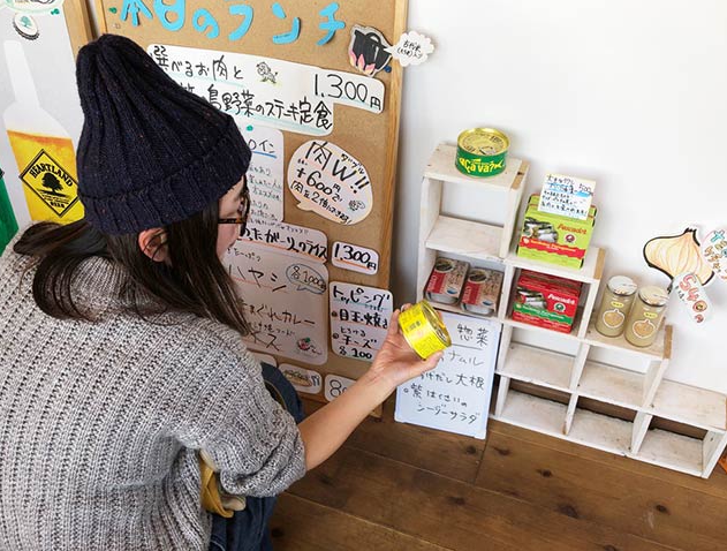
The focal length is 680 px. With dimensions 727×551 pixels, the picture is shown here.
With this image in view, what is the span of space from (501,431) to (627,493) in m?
0.35

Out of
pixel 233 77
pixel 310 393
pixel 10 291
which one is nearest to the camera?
pixel 10 291

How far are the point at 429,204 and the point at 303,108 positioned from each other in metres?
0.35

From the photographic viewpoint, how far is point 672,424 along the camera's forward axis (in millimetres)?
1835

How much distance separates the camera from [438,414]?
6.03ft

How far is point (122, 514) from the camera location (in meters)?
1.05

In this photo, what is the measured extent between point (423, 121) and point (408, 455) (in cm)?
87

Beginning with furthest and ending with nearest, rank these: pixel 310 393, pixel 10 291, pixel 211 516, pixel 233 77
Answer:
1. pixel 310 393
2. pixel 233 77
3. pixel 211 516
4. pixel 10 291

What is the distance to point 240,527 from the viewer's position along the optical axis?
126 cm

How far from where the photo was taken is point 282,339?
190cm

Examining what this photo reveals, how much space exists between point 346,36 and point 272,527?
3.70ft

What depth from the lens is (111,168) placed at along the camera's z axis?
912mm

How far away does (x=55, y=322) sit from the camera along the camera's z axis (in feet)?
3.19

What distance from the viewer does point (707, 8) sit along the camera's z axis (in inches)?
47.4

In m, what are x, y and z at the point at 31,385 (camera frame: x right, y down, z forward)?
(-0.47, 0.16, 0.96)

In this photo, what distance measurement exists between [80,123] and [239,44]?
1.95 feet

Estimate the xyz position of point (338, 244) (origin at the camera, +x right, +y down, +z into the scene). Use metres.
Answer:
(-0.06, -0.07, 1.67)

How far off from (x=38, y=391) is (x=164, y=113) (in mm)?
427

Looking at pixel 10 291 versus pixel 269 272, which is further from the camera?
pixel 269 272

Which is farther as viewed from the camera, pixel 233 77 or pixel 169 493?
pixel 233 77

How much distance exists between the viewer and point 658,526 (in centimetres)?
164

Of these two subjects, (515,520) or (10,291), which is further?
(515,520)

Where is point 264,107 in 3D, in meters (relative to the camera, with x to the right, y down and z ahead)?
(-0.22, -0.38, 1.55)
